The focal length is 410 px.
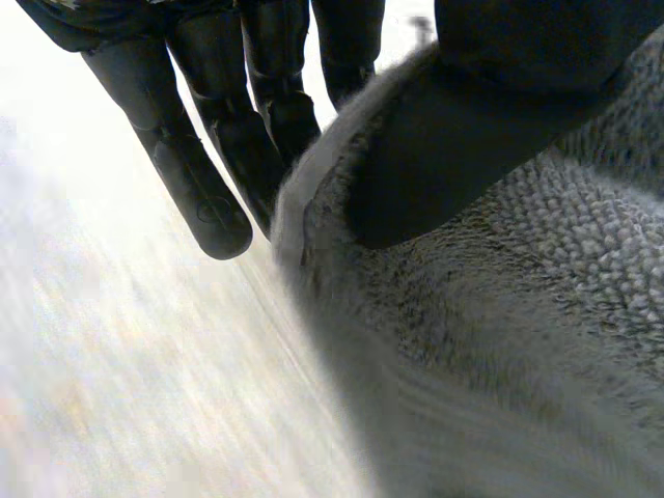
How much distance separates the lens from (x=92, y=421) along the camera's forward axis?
44.5cm

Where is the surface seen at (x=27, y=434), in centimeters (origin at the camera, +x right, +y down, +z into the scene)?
(-32.2, 19.2, 42.5)

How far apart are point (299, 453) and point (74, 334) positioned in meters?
0.301

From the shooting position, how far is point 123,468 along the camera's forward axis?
43.7 centimetres

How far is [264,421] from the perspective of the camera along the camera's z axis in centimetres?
49.4

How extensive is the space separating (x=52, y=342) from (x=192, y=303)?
6.20 inches

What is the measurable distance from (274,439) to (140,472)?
0.148 m

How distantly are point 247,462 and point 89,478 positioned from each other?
164 millimetres

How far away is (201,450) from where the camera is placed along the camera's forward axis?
18.27 inches

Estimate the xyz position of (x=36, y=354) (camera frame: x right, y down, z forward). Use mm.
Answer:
(-333, 115, 453)

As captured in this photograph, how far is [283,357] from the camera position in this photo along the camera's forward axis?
1.733 feet

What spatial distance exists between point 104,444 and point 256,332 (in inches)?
8.06

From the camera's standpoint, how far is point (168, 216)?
0.553 m

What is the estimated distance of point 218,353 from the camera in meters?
0.508

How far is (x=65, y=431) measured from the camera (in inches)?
17.15

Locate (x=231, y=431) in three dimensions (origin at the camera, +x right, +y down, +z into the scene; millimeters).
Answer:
(-120, 212, 480)

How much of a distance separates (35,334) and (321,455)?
0.362 m

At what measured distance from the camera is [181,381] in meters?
0.484
